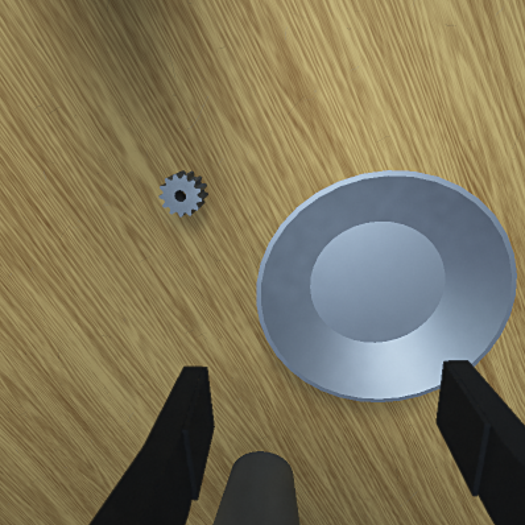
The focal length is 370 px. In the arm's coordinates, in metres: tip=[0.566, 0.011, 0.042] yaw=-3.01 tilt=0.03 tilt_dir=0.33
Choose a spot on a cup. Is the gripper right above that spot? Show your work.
Cup: pixel (257, 513)
Spot straight below the gripper: (310, 251)
Offset right in the image: about -0.040 m
Offset up in the image: about -0.173 m
Image right, in the arm's axes = (cos(yaw), sin(yaw)) = (cos(-3.01), sin(-3.01)) = (-0.991, -0.131)
Image up, in the arm's axes = (-sin(yaw), cos(yaw)) = (0.131, -0.991)
Move = offset right * image right + offset up * image up = -0.040 * (-0.991, -0.131) + (-0.173) * (0.131, -0.991) = (0.017, 0.177) m
New position = tip + move = (0.566, 0.011) + (0.017, 0.177) = (0.583, 0.188) m
Distance to move = sqrt(0.017^2 + 0.177^2) = 0.178 m
Lined up (within 0.02 m)? 0.178 >= 0.02, so no
